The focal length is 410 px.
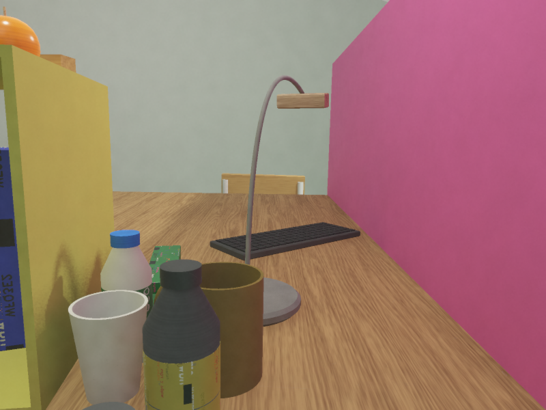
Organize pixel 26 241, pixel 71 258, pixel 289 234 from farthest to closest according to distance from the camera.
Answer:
1. pixel 289 234
2. pixel 71 258
3. pixel 26 241

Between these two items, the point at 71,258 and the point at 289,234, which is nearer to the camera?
the point at 71,258

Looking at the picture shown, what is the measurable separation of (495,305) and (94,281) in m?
0.477

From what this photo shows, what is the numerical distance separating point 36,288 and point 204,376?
17.1 centimetres

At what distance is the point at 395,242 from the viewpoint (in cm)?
83.2

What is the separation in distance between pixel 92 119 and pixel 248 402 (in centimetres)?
37.1

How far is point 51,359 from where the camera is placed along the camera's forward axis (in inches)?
15.04

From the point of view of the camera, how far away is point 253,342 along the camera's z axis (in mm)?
398

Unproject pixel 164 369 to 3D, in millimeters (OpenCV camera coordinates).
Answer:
(-74, 113, 284)

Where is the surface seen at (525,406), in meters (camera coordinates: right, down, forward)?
(0.236, 0.188, 0.387)

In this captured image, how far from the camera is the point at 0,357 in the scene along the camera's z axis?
438 mm

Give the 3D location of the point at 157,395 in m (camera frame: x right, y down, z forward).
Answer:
(-0.081, 0.134, 0.290)

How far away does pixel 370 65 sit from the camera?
3.487ft

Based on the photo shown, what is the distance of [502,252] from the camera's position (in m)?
0.455

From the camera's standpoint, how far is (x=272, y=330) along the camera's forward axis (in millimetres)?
528

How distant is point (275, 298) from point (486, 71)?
0.397 metres

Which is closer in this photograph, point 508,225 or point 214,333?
point 214,333

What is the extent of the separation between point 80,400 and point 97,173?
0.267 metres

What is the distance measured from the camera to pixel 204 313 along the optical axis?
0.296 m

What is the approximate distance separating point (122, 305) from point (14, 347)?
0.148m

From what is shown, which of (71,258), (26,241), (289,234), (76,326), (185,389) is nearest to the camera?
(185,389)

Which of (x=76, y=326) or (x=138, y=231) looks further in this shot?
(x=138, y=231)

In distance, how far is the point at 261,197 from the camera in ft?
5.430
